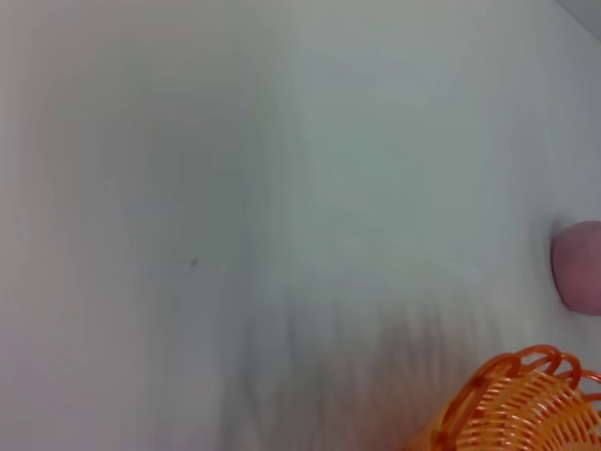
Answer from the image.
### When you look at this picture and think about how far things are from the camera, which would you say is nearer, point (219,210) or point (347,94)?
point (219,210)

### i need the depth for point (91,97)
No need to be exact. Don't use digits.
sixteen centimetres

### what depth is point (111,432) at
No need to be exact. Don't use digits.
fifteen centimetres

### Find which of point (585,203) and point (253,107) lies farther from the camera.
point (585,203)

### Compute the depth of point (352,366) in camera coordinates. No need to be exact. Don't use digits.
twenty-one centimetres

